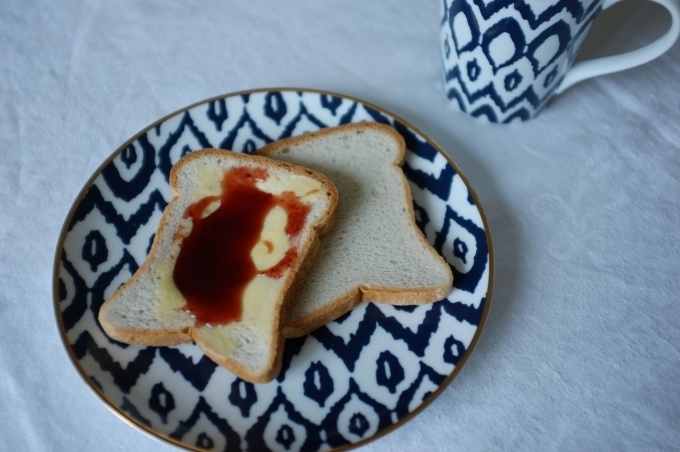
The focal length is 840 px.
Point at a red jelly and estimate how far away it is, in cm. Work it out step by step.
Location: (230, 246)
Edges: (196, 323), (267, 175)
Span in the image = √((267 − 196)² + (323 − 175)²) = 164 px
Real span ≈ 7.9 cm
Depth = focal length × real span / span in the image = 840 × 7.9 / 164 = 40.5 cm
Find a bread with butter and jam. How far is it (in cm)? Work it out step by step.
Location: (225, 259)
Edges: (166, 345), (292, 165)
Span in the image = √((292 − 166)² + (345 − 165)²) = 220 px
Real span ≈ 10.5 cm
Depth = focal length × real span / span in the image = 840 × 10.5 / 220 = 40.1 cm
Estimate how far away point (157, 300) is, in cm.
39.4
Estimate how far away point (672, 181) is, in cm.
45.8
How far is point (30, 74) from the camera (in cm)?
49.2
